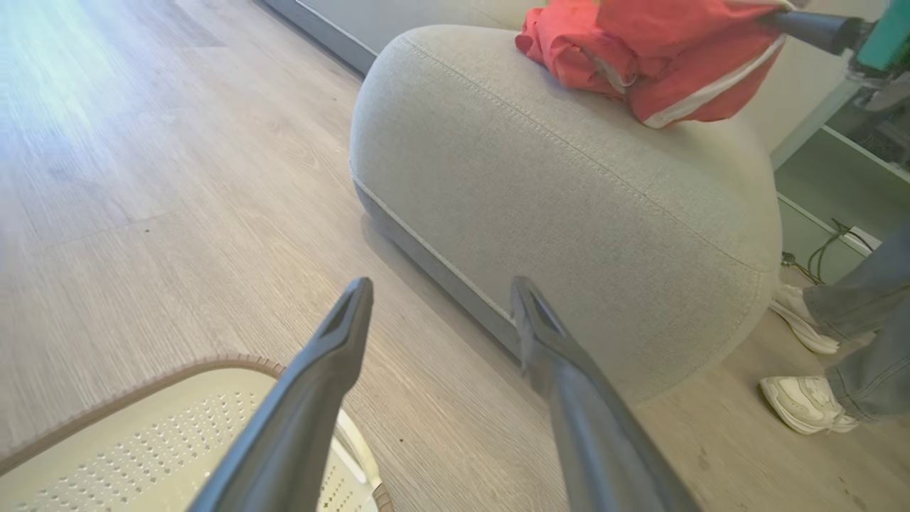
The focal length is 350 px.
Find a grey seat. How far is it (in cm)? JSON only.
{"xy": [568, 199], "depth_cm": 36.2}
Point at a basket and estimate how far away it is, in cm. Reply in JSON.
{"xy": [143, 440], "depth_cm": 27.2}
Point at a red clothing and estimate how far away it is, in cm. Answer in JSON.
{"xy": [640, 42], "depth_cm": 33.0}
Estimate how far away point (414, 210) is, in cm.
50.2
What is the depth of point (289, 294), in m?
0.521
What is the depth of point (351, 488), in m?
0.285
